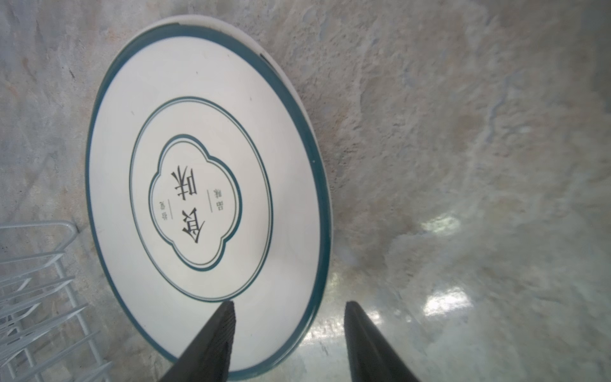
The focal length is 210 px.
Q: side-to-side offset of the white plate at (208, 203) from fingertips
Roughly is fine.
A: left by 0.05 m
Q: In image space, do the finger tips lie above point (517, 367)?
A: yes
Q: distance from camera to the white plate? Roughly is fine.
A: about 0.13 m
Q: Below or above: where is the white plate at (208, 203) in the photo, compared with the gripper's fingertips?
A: above
